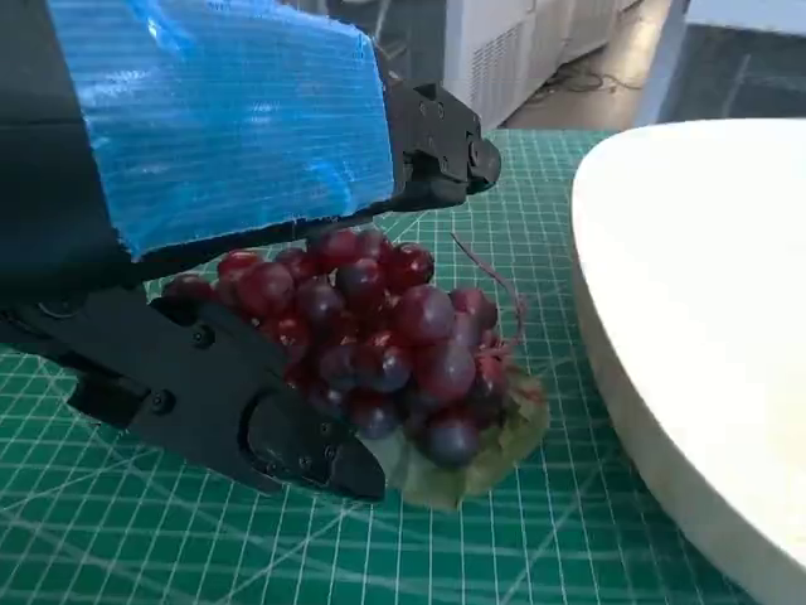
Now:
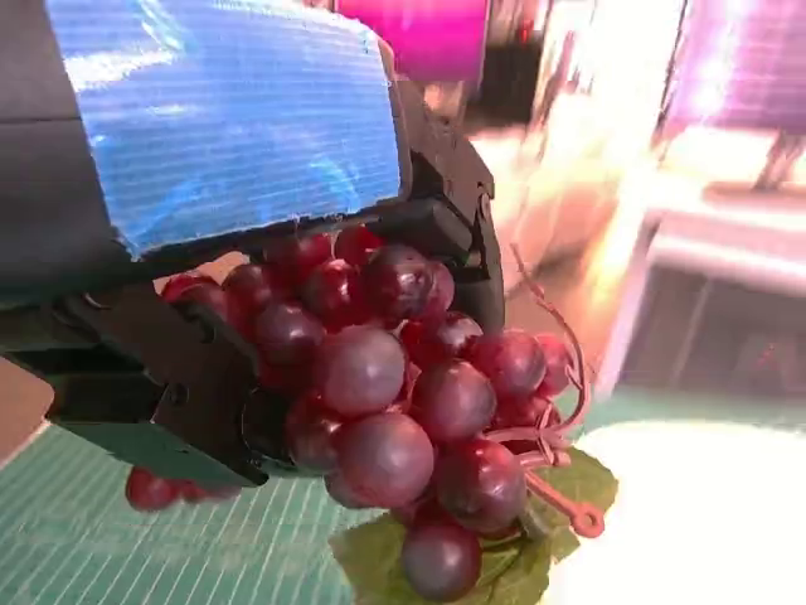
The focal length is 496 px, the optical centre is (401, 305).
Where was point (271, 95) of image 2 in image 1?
moved
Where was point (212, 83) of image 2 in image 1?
moved
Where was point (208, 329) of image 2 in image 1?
on the gripper
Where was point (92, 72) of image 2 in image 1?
moved
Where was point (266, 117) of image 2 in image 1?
moved
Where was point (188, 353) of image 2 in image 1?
on the gripper
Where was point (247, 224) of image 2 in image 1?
on the gripper
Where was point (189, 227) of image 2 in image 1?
on the gripper
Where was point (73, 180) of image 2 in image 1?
on the gripper
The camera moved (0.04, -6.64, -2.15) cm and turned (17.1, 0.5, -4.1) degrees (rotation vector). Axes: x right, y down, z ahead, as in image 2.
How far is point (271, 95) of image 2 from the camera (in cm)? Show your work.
Same point in image 1: it moved, so can't triangulate
Estimated depth ≈ 6.1 cm
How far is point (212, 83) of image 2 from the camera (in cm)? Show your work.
Same point in image 1: it moved, so can't triangulate
Estimated depth ≈ 5.5 cm
